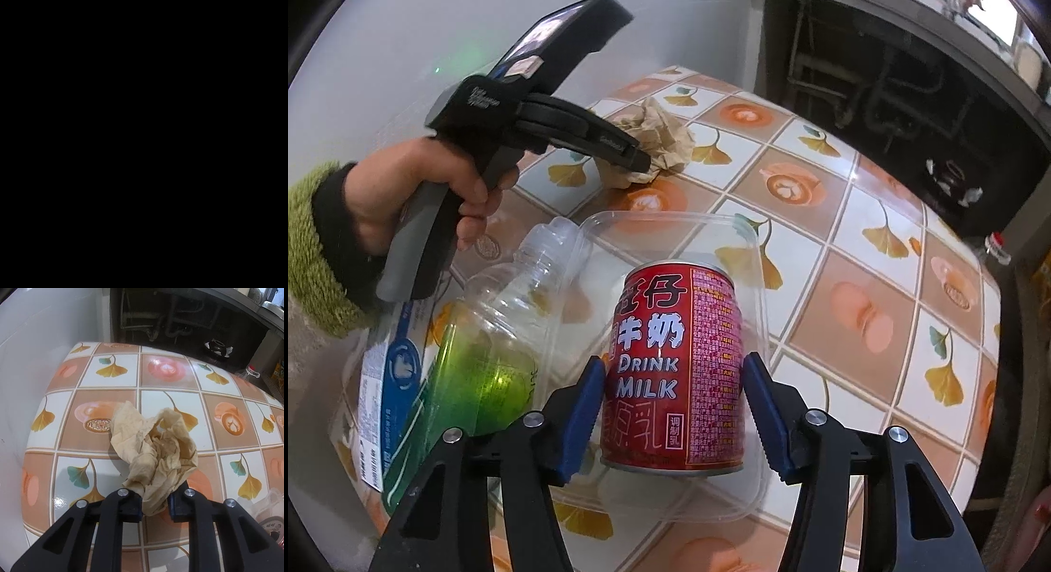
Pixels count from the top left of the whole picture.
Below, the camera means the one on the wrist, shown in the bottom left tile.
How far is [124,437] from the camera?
0.373 ft

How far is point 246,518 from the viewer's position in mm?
42

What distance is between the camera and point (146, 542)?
0.10 m

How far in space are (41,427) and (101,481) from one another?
114 millimetres

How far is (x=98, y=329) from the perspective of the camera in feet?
1.91

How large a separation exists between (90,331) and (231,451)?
660 millimetres

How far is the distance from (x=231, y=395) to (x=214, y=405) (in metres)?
0.06

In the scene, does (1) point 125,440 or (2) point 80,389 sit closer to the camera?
(1) point 125,440

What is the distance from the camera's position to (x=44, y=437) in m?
0.14

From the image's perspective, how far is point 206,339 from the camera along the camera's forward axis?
2.689ft

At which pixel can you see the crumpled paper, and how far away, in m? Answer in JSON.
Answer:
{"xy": [155, 445], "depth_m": 0.092}

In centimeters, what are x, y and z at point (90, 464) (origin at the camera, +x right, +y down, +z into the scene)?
(-5.5, 3.6, 13.2)

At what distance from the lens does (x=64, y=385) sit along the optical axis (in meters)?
0.19

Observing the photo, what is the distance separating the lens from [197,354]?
0.86m

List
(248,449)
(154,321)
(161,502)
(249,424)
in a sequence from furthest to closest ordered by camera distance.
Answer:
(154,321) → (249,424) → (248,449) → (161,502)

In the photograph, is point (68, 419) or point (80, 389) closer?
point (68, 419)

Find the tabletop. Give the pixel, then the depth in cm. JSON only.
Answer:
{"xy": [229, 463], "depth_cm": 14.2}

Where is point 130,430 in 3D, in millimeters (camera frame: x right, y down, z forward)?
(-10, 1, 116)

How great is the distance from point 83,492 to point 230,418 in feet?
0.73
